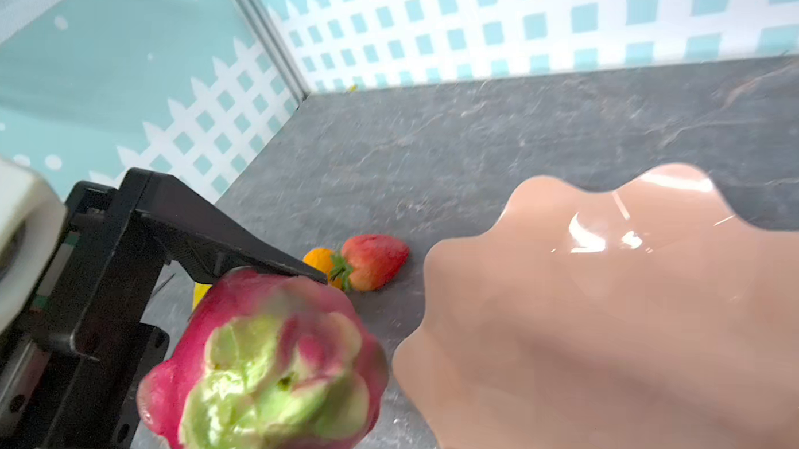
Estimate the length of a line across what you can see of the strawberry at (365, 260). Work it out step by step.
Real size ≈ 6.0 cm
Edges: (343, 244), (391, 279)
Apparent size = sqrt((391 - 343)^2 + (279 - 244)^2) = 59 px
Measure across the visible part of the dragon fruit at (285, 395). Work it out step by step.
Real size ≈ 7.0 cm
Edges: (186, 330), (357, 442)
Apparent size = sqrt((357 - 186)^2 + (442 - 330)^2) = 204 px
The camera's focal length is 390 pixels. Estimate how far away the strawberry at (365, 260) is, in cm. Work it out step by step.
Depth = focal length * real size / apparent size = 390 * 6.0 / 59 = 39.7 cm
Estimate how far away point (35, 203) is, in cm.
8.6
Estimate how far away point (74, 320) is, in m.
0.136
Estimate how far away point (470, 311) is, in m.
0.319
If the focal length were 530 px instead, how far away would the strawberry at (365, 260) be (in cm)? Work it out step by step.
Depth = focal length * real size / apparent size = 530 * 6.0 / 59 = 53.9 cm
